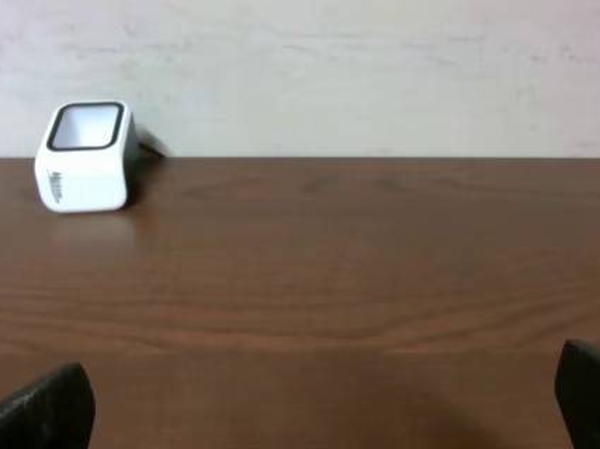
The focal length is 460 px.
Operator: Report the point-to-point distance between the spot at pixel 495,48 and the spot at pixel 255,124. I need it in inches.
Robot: around 12.0 inches
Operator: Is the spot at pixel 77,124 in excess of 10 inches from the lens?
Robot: yes
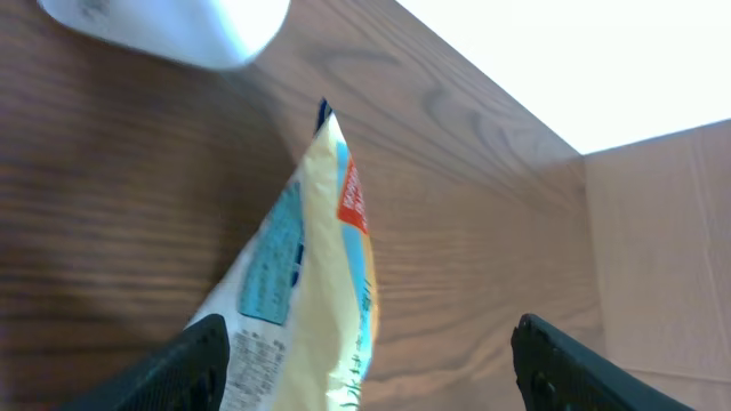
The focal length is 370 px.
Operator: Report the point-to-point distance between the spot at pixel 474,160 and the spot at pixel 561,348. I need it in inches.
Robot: around 13.9 inches
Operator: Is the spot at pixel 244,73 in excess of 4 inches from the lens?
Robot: yes
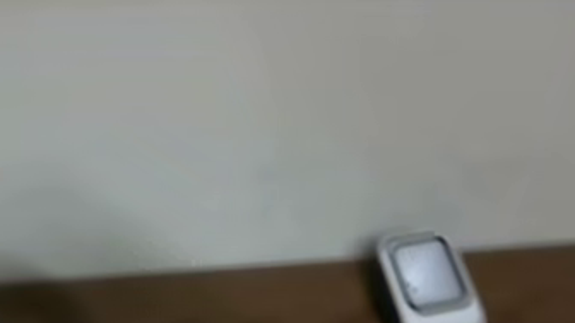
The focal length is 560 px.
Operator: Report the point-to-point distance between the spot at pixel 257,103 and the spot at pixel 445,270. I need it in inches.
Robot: around 10.7 inches
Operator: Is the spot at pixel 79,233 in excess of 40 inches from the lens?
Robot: no
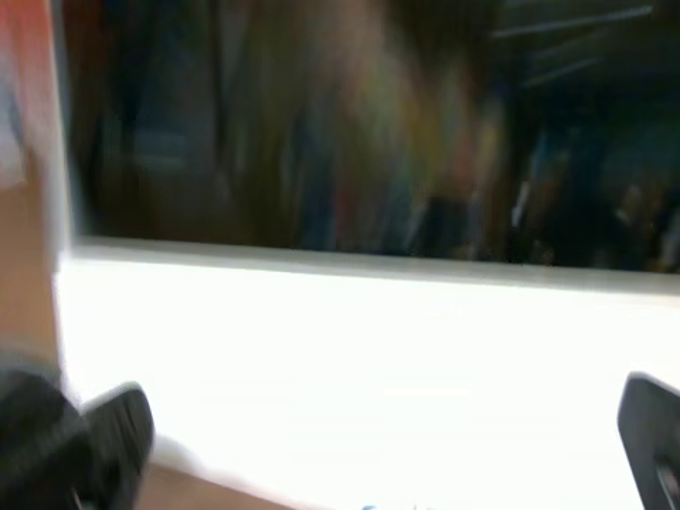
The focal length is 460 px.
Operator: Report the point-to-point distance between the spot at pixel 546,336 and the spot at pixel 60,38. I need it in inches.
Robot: around 36.1 inches
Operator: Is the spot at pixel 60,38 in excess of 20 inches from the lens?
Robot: yes
